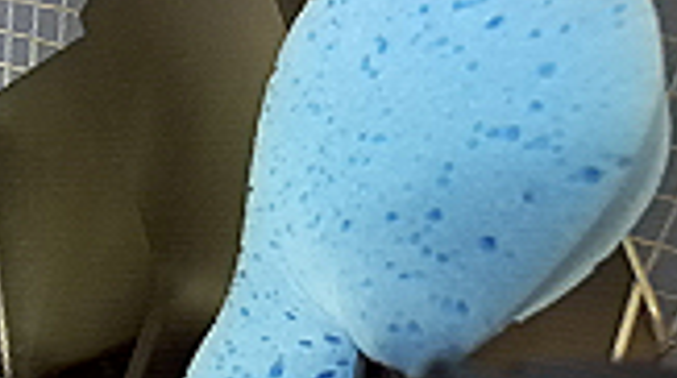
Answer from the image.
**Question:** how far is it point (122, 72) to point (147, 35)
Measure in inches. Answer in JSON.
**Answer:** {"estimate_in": 1.1}

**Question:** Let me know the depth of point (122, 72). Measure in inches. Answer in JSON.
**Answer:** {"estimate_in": 8.5}

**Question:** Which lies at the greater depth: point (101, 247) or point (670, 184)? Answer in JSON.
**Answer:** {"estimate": "point (670, 184)"}

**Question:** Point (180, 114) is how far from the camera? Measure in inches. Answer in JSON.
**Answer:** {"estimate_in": 8.0}

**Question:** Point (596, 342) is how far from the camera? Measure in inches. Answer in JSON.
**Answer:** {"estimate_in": 6.1}

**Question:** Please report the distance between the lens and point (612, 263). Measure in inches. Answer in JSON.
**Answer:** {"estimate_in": 6.0}

